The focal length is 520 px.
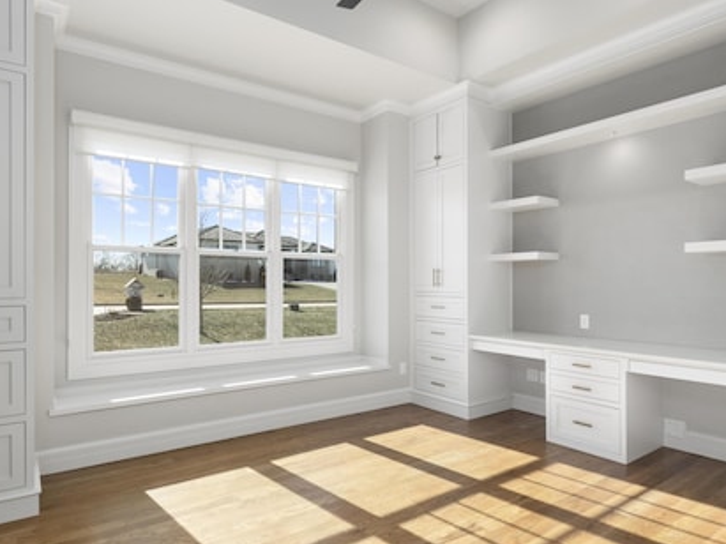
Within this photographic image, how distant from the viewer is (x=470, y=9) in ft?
14.1

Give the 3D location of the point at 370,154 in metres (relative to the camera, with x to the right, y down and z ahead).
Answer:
(0.07, -1.15, 5.05)

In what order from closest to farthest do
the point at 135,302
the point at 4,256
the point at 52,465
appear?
the point at 4,256
the point at 52,465
the point at 135,302

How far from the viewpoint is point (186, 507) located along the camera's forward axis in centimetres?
271

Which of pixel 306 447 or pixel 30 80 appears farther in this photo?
pixel 306 447

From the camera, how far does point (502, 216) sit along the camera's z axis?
185 inches

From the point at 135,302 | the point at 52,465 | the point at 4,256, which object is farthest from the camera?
the point at 135,302

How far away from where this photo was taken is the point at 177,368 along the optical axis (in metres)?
4.07

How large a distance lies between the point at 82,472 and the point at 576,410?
3274mm

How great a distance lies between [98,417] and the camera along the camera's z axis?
3.33 metres

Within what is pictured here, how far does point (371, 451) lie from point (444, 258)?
1.85 m

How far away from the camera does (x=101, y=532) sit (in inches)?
96.5

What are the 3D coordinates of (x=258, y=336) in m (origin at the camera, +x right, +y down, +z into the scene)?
(-0.92, 0.58, 4.61)

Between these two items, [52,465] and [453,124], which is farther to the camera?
[453,124]

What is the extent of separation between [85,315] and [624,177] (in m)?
4.11

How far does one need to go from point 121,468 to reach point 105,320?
1202 mm

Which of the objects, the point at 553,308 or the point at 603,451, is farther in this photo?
the point at 553,308

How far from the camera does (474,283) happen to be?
4439mm

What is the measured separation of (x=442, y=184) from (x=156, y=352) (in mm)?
2786

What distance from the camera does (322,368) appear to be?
451cm

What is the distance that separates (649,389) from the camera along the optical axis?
3502 millimetres

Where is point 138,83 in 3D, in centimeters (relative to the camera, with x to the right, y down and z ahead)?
(-167, -140, 390)

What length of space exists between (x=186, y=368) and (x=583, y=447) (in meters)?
3.03
